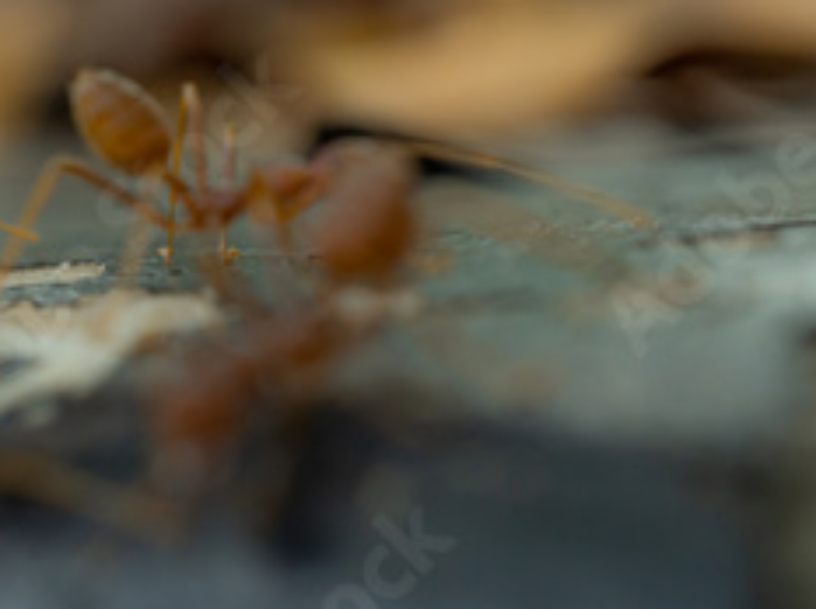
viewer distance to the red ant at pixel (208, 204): 46 millimetres
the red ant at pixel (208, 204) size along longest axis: 12 millimetres
